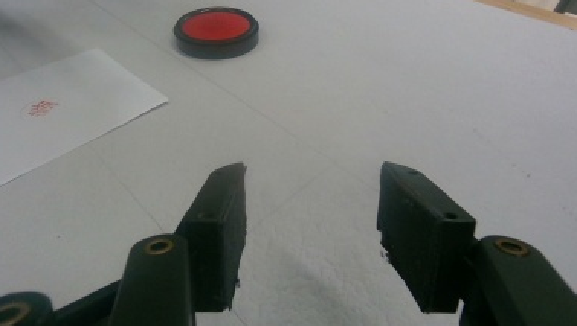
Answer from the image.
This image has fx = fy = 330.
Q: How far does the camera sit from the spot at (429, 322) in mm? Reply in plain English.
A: 128 mm from the camera.
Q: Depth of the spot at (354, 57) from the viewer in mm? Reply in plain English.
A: About 267 mm from the camera.
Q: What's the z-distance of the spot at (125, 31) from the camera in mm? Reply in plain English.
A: About 285 mm from the camera.
